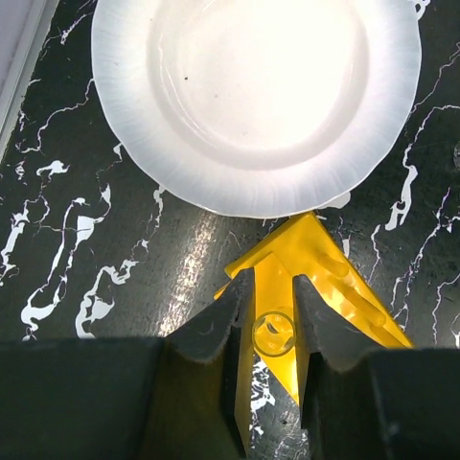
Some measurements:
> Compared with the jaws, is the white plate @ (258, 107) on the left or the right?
left
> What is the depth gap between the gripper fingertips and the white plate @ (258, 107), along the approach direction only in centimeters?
around 16 cm
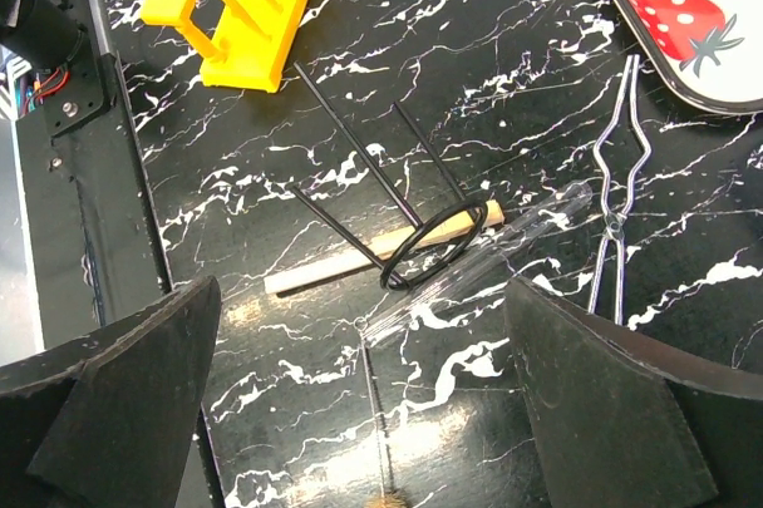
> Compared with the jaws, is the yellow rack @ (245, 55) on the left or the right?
left
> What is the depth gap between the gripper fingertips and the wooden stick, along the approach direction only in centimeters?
around 13 cm
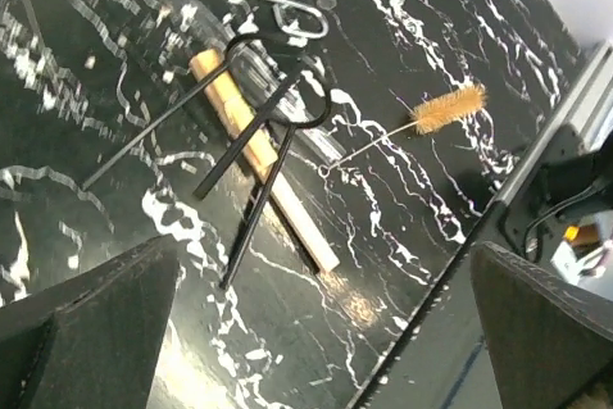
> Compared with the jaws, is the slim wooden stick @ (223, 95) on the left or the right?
left
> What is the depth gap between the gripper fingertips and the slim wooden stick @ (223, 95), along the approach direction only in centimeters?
around 19 cm
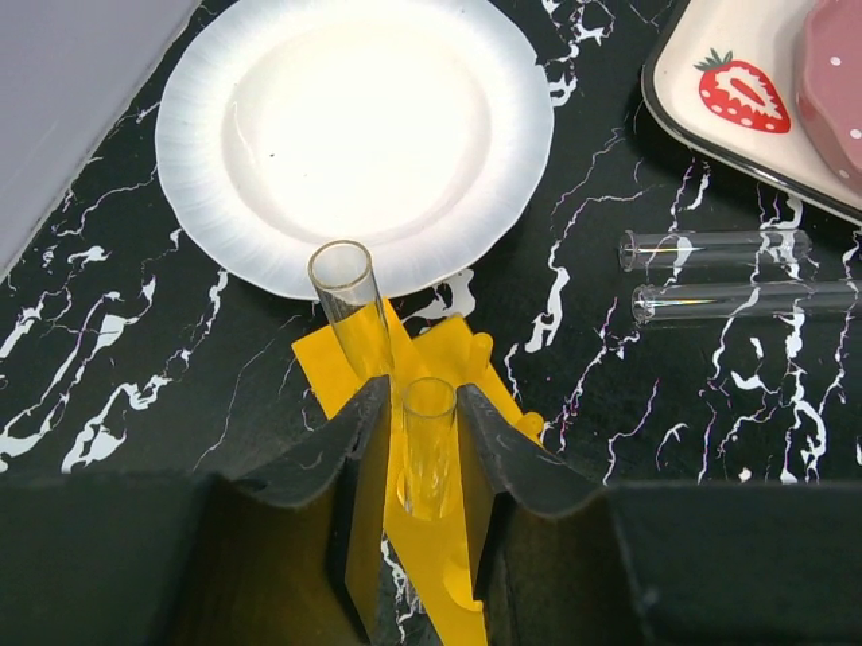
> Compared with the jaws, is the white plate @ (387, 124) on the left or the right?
left
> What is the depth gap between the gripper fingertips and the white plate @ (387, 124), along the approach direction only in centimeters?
around 21 cm
